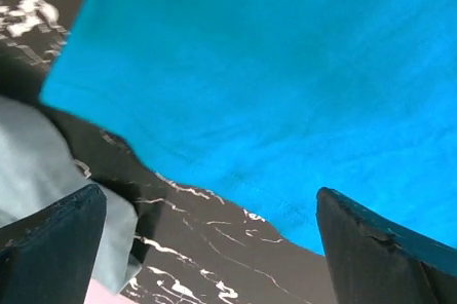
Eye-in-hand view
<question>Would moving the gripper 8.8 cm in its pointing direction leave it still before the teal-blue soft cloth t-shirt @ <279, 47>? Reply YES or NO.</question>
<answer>NO.</answer>
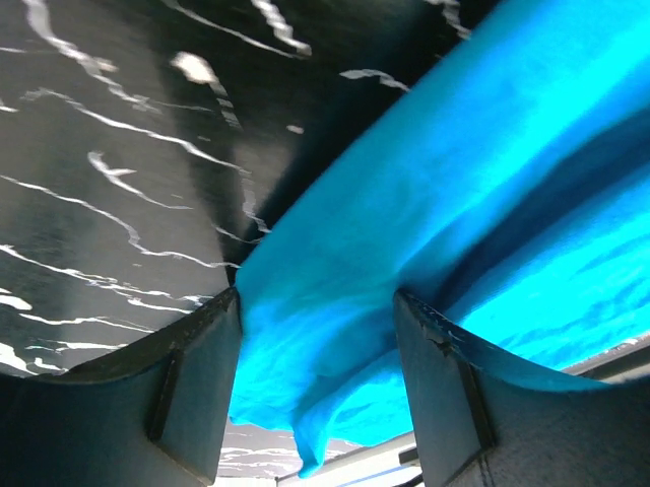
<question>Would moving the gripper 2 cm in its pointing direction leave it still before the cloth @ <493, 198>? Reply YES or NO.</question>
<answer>NO.</answer>
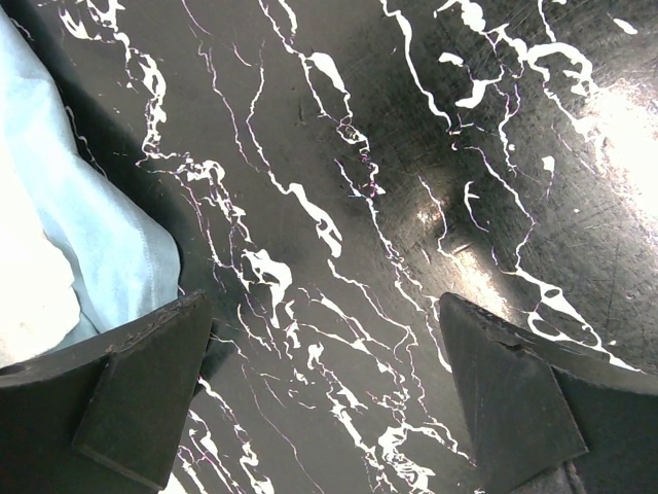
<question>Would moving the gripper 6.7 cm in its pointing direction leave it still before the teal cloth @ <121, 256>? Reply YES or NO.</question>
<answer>YES.</answer>
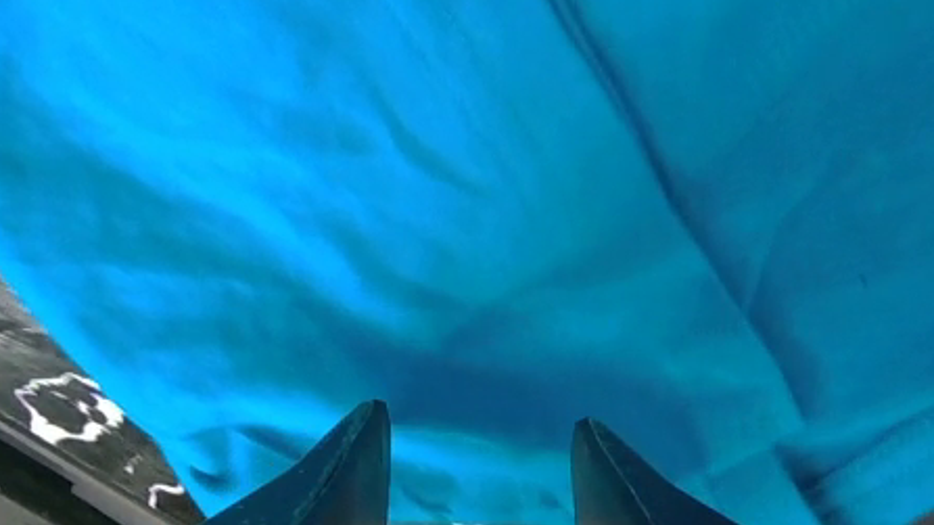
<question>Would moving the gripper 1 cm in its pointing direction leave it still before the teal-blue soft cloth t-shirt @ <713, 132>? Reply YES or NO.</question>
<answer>YES.</answer>
